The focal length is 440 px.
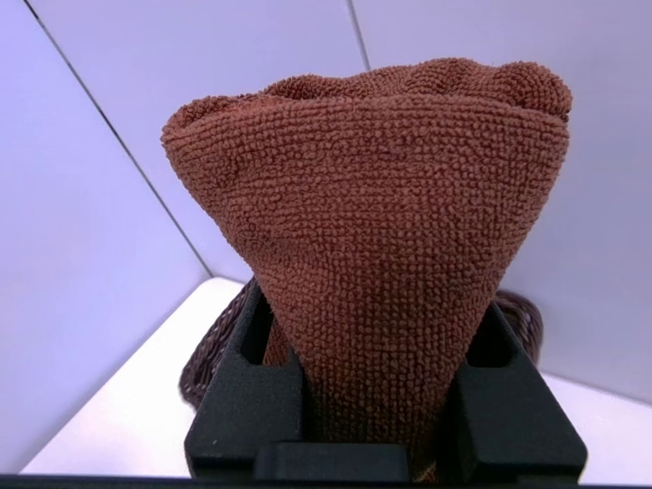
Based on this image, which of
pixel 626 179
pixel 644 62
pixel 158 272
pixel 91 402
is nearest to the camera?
pixel 644 62

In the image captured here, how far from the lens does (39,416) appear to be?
0.56m

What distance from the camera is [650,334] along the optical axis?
1.059 feet

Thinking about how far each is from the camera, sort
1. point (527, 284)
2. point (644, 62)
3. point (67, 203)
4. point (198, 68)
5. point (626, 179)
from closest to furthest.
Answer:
point (644, 62), point (626, 179), point (527, 284), point (198, 68), point (67, 203)

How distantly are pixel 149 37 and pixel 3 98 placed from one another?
19.5cm

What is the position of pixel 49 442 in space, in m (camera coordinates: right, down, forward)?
(-0.351, 0.252, 0.548)

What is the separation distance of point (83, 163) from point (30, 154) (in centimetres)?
5.7

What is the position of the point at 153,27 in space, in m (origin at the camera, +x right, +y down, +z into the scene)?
(-0.154, -0.193, 0.389)

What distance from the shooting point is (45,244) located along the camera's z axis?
524mm

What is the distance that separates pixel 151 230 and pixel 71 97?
198 millimetres

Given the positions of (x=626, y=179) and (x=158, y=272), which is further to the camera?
(x=158, y=272)

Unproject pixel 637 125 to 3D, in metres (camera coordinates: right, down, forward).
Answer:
(0.165, -0.063, 0.234)

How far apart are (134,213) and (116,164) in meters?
0.07

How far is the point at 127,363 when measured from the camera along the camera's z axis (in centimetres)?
61.7

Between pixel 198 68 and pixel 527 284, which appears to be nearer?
pixel 527 284

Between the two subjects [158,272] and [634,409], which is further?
[158,272]

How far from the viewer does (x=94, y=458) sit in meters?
0.51

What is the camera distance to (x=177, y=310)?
67.9 centimetres

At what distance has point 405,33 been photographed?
0.883ft

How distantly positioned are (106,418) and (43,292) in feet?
0.58

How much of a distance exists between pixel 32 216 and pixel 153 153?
157mm

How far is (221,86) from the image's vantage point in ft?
1.29

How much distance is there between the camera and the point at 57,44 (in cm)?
49.0
